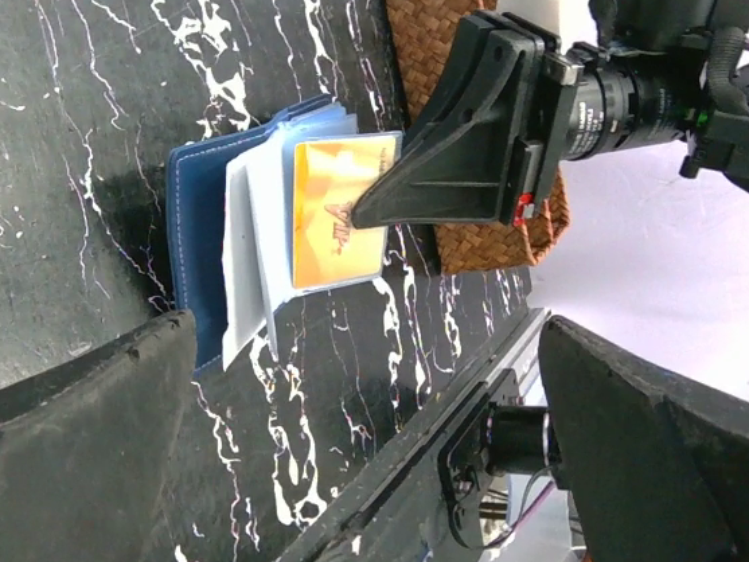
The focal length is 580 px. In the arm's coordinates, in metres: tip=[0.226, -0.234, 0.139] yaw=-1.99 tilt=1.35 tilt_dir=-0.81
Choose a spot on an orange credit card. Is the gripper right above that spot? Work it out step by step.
Orange credit card: pixel (339, 164)
Going straight down, the gripper lands at: (63, 348)
Error right in the picture ≈ 0.096 m
Error up in the picture ≈ 0.096 m
Picture right, in the arm's axes = (cos(yaw), sin(yaw)) = (cos(-1.99), sin(-1.99)) = (-0.407, -0.913)
Picture up, in the arm's axes = (-sin(yaw), cos(yaw)) = (0.913, -0.407)
Move = error right × picture right + error up × picture up = 0.096 × (-0.407, -0.913) + 0.096 × (0.913, -0.407) = (0.049, -0.127) m
Goal = tip + move = (0.226, -0.234) + (0.049, -0.127) = (0.275, -0.361) m
Distance to move = √(0.049² + (-0.127)²) = 0.136 m
Lined up (within 0.02 m)? 0.136 ≥ 0.02, so no
